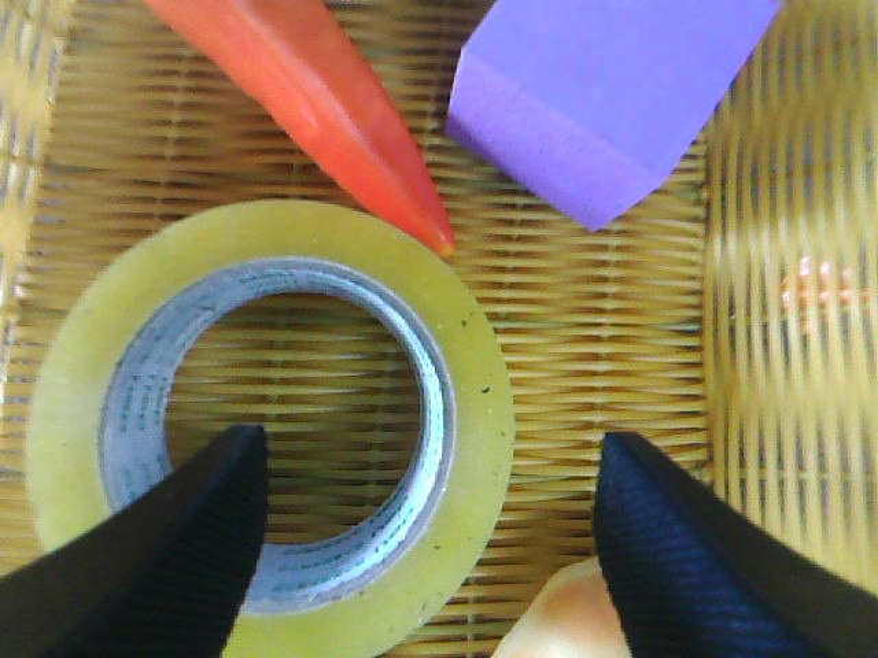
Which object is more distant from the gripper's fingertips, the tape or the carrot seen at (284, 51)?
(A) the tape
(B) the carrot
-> B
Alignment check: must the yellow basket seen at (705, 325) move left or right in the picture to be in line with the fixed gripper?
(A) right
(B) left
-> B
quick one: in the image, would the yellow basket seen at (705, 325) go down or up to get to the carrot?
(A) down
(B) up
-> B
